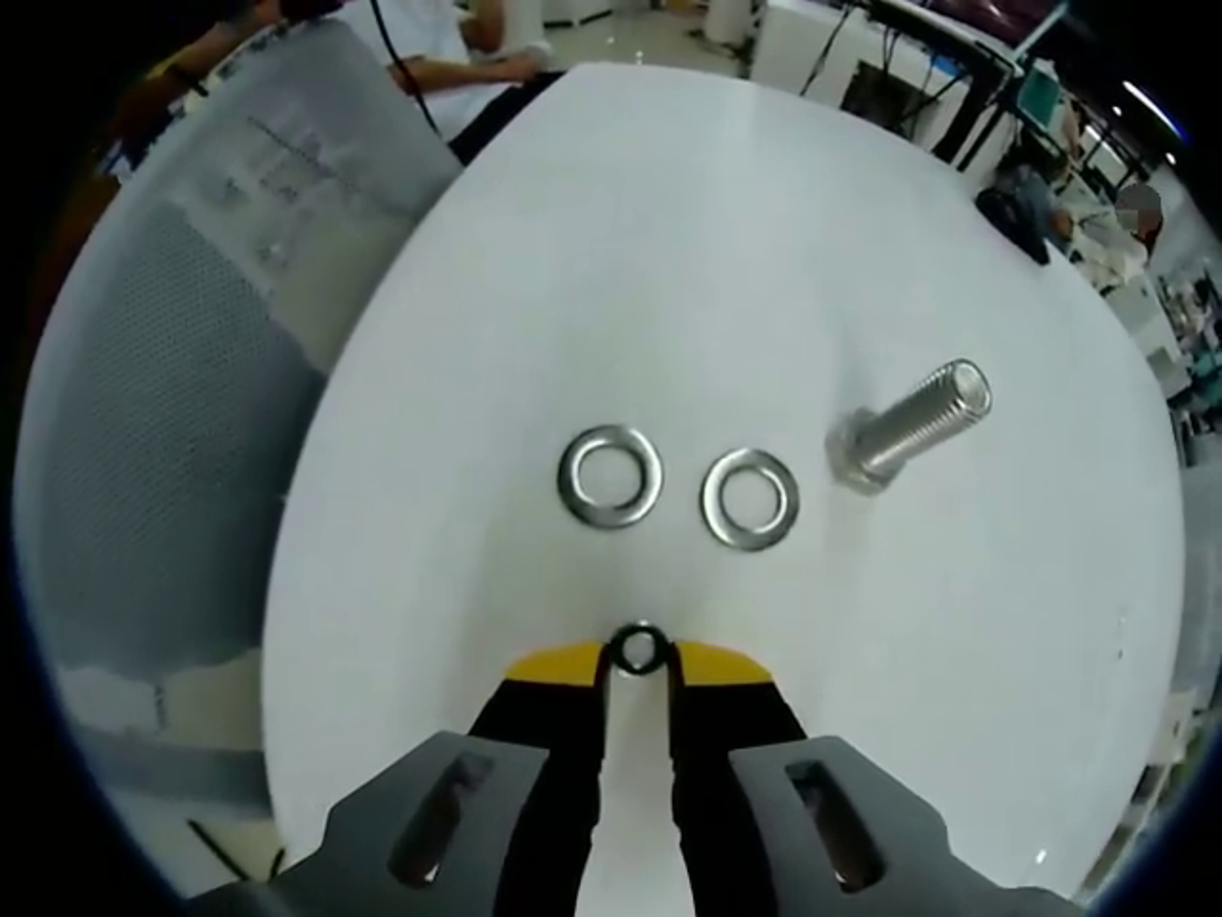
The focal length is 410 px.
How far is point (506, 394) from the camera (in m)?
0.146
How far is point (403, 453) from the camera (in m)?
0.140
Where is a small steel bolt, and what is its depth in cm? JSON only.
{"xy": [871, 447], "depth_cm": 12.1}
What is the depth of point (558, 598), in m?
0.126
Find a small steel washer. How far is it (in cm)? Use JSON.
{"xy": [745, 459], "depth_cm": 13.9}
